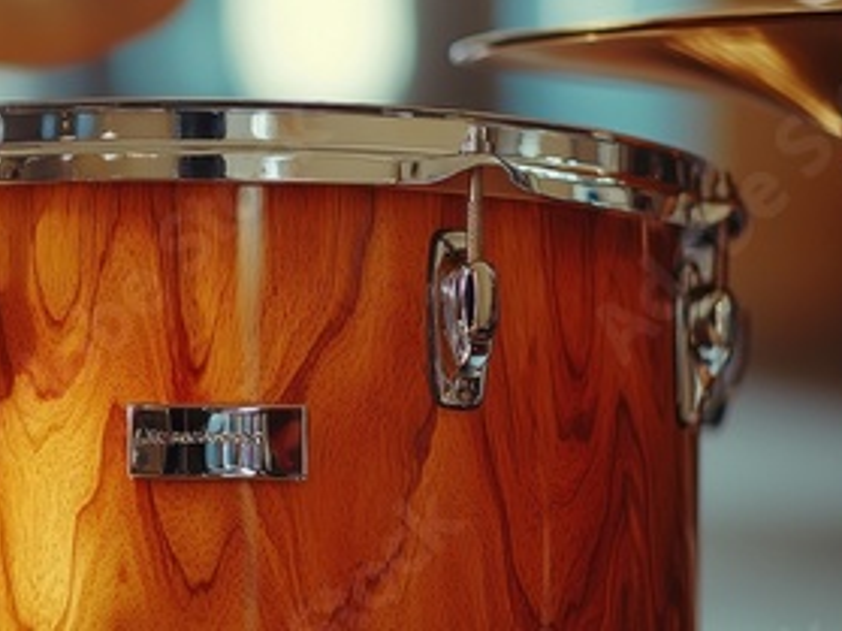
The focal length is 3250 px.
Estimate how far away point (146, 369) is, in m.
1.100
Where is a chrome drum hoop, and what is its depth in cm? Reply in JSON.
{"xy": [227, 155], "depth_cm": 109.3}
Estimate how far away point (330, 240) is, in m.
1.108
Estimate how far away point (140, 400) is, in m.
1.100
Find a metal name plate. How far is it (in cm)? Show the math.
Location: (218, 442)
Endpoints: (128, 439), (306, 442)
Apparent size = √((306 - 128)² + (442 - 439)²) = 178 px
Real size ≈ 6.0 cm
Distance = focal length · real size / apparent size = 3250 · 6.0 / 178 = 109.6 cm
